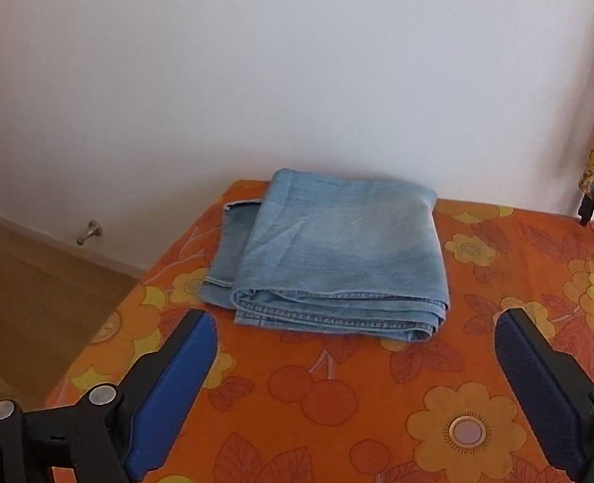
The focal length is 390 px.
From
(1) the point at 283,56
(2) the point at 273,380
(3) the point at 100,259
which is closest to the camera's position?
(2) the point at 273,380

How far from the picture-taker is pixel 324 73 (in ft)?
1.758

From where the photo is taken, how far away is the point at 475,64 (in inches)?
17.70

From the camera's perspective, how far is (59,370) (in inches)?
30.53

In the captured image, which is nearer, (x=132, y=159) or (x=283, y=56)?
(x=283, y=56)

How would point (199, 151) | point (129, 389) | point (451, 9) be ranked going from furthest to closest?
point (199, 151), point (451, 9), point (129, 389)

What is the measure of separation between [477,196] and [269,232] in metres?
0.332

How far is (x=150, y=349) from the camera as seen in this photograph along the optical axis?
401 millimetres

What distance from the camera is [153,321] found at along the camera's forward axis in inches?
17.10

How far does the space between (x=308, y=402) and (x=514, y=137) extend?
1.468 ft

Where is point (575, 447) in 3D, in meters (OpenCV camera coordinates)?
(0.052, 0.043, 0.055)

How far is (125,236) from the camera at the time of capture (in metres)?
0.948

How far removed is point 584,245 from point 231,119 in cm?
59.8

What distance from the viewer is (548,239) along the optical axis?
18.89 inches

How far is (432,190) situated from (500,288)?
202 mm

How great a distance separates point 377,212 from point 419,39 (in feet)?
0.799

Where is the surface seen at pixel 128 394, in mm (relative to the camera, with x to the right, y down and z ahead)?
(-39, 34, 78)

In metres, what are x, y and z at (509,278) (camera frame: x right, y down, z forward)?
(0.257, 0.051, 0.429)

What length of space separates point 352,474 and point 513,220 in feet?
1.428

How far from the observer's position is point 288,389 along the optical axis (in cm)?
35.1

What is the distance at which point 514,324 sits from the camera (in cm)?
9.5

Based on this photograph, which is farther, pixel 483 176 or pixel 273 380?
pixel 483 176

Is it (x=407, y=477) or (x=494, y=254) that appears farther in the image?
(x=494, y=254)
